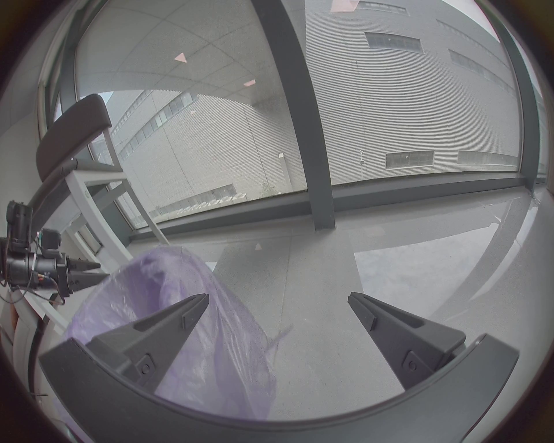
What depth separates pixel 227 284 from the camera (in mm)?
377

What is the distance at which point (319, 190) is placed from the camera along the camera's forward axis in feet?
1.181

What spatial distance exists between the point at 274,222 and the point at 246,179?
198 millimetres

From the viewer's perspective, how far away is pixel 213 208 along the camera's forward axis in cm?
68.2

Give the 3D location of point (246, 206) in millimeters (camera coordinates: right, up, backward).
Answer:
(-118, 62, -597)

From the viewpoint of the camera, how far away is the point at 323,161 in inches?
12.39

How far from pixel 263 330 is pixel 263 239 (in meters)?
0.280

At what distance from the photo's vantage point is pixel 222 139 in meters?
0.487

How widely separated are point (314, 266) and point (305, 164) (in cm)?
24.4

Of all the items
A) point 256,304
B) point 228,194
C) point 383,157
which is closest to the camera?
point 256,304

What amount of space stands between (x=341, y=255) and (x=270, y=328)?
0.769 feet

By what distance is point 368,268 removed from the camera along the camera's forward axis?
29.5 centimetres

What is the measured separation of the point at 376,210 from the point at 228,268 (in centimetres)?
49.8

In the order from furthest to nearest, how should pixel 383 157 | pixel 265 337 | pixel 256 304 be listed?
pixel 383 157 > pixel 256 304 > pixel 265 337

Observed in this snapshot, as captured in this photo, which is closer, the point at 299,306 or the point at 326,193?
the point at 299,306

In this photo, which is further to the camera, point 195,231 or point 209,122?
point 195,231

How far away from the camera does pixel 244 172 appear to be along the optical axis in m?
0.550

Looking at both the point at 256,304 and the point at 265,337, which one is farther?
the point at 256,304

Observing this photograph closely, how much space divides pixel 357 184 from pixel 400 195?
6.14 inches

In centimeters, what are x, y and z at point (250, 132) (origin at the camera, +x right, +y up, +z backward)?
(-8.3, 30.1, -45.6)

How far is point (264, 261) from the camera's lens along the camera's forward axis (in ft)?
1.351

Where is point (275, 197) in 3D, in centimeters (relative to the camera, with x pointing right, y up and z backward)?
(0.0, 9.4, -56.9)

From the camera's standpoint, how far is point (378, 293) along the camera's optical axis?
0.245 m
